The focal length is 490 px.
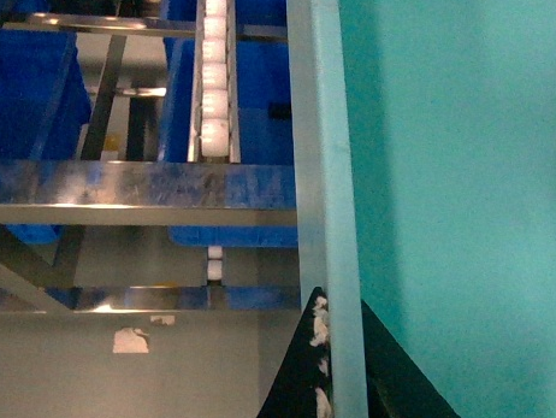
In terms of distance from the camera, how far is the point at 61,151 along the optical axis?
747 millimetres

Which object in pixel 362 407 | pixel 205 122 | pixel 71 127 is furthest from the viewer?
pixel 71 127

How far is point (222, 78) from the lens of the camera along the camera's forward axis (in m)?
0.457

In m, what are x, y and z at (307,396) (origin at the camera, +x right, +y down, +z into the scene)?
(0.004, 0.026, 0.067)

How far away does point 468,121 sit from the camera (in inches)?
6.81

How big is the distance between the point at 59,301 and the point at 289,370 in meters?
0.654

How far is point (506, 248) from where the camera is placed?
168 mm

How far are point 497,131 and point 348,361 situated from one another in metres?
0.134

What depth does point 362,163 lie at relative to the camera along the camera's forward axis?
6.56 inches

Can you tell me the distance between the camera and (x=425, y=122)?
171 millimetres

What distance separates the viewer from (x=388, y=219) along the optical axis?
0.539 ft

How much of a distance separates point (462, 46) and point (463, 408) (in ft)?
0.413

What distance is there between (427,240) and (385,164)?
0.030m

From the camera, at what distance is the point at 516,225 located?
6.67 inches

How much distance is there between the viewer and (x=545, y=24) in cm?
18.1

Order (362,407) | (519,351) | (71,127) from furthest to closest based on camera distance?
(71,127)
(519,351)
(362,407)

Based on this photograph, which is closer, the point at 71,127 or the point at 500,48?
the point at 500,48

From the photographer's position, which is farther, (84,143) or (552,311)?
(84,143)

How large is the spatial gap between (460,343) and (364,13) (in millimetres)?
119

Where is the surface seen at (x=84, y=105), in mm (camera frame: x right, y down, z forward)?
(-329, -177, 830)

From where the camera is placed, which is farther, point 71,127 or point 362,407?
point 71,127

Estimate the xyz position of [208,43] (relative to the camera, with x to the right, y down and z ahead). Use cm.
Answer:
(-6.3, -15.0, 43.8)

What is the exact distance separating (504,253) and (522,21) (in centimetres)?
8.9
